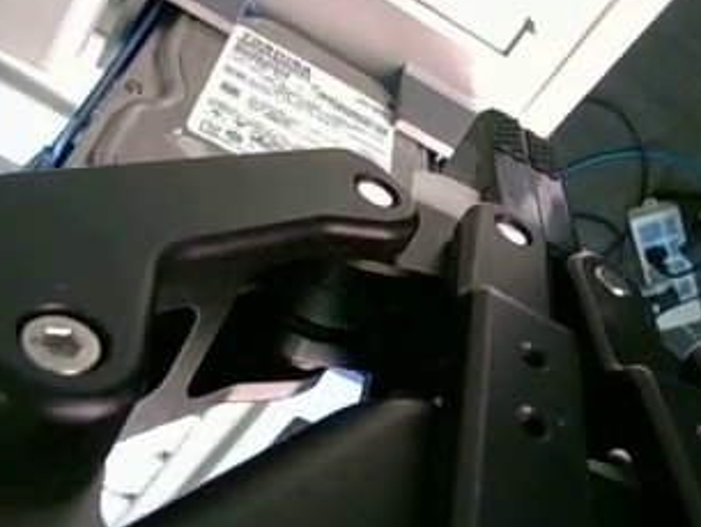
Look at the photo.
camera range to the point at column 541, row 169:
6 in
the point at column 683, row 475 distance to camera:
3 in
the point at column 228, row 307 distance to camera:
4 in
